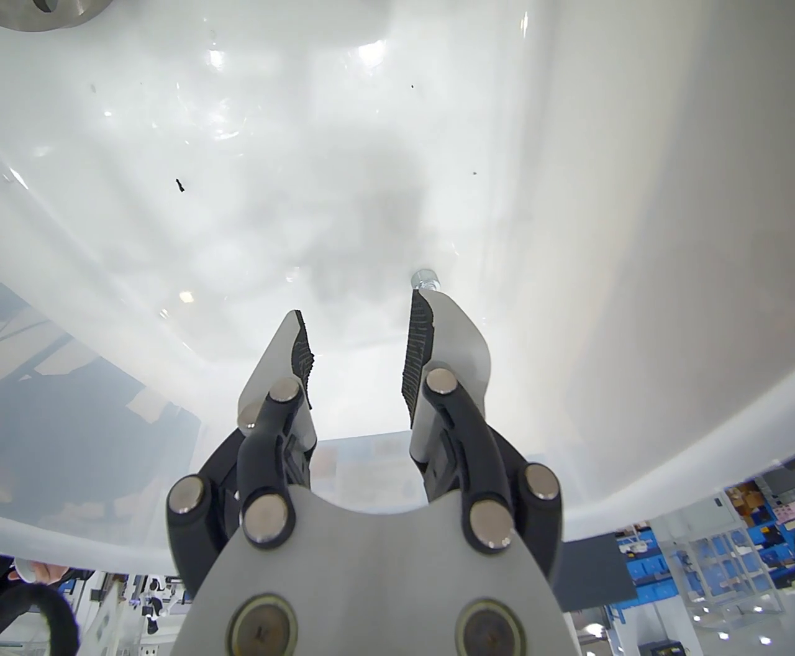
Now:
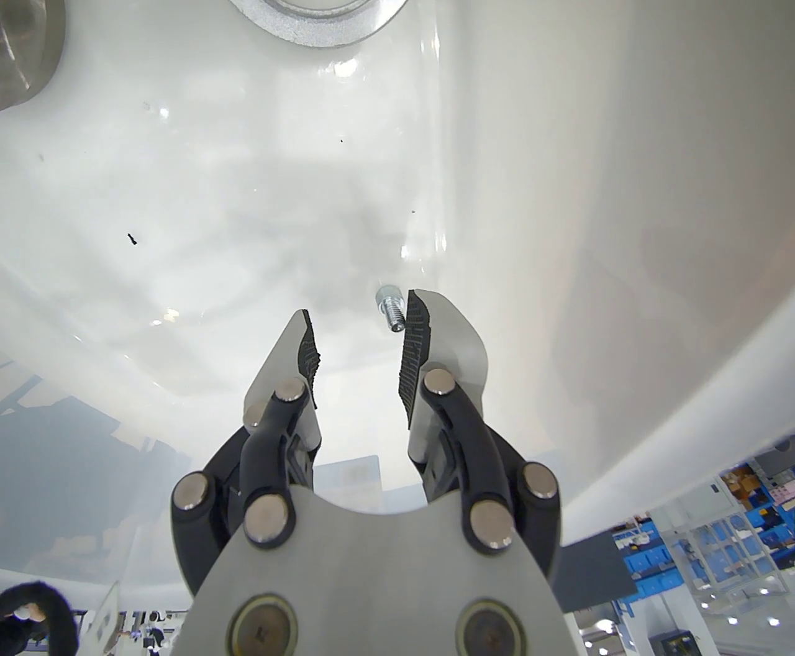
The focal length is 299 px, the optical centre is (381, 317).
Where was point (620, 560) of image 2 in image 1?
[623, 563]
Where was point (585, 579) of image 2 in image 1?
[584, 580]
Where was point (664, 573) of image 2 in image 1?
[659, 582]
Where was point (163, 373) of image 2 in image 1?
[194, 338]
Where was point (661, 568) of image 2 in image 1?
[656, 577]
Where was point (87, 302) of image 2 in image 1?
[127, 258]
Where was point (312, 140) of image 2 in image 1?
[374, 95]
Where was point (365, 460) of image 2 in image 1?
[398, 434]
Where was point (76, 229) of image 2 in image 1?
[124, 179]
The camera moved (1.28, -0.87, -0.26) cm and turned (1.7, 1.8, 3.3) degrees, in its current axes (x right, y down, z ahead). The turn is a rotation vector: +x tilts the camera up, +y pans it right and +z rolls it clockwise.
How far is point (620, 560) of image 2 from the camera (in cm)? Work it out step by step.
Match in image 1: (623, 563)
Lens distortion: too large to triangulate
Depth by eye ≈ 67.3 cm
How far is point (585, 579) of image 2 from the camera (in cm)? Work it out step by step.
Match in image 1: (584, 580)
Lens distortion: too large to triangulate
Depth by eye ≈ 66.0 cm
